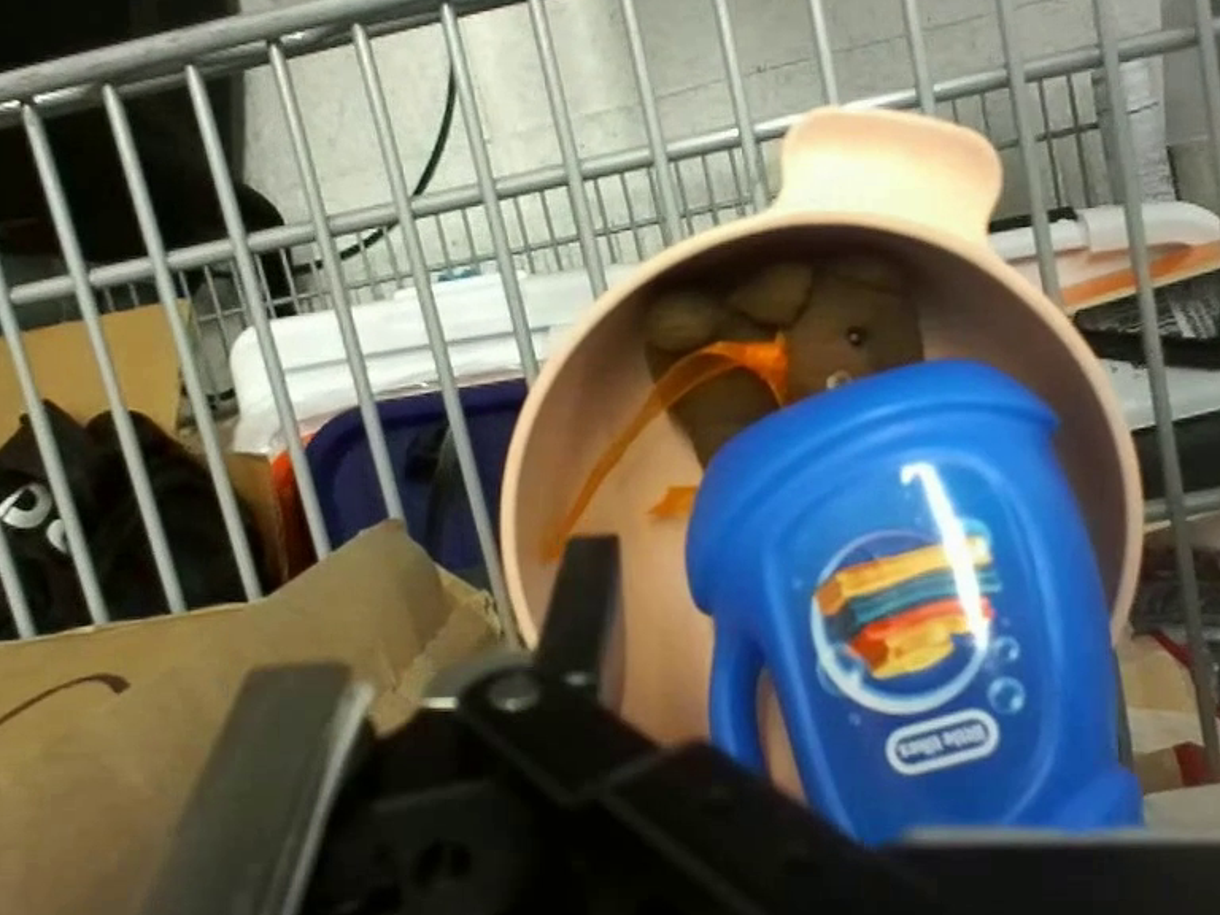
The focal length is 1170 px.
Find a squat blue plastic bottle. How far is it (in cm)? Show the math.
Location: (896, 588)
Opposite edges: (715, 646), (1100, 581)
Size in the image = sqrt((1100 - 715)^2 + (646 - 581)^2) = 390 px
Real size: about 6.9 cm
Depth = focal length * real size / size in the image = 1170 * 6.9 / 390 = 20.7 cm
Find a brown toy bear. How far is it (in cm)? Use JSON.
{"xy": [833, 302], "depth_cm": 22.7}
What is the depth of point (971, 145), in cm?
20.3
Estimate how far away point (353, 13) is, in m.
0.253
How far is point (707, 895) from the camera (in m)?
0.082
